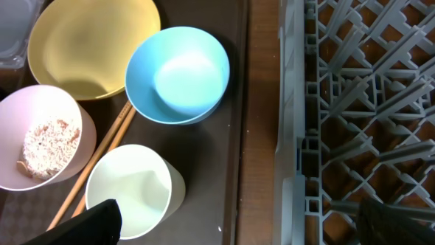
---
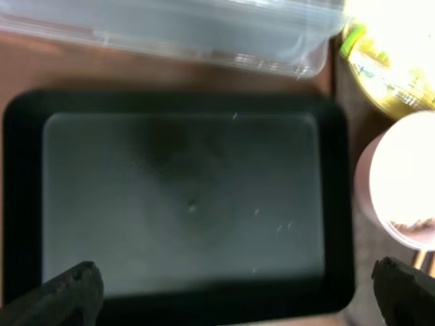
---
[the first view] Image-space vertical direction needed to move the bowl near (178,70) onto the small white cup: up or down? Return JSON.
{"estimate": "down"}
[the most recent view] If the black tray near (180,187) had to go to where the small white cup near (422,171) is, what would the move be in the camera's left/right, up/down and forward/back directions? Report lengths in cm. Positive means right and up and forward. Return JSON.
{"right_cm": 23.4, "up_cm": 1.4, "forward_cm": 2.7}
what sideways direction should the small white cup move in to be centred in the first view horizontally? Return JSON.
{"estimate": "right"}
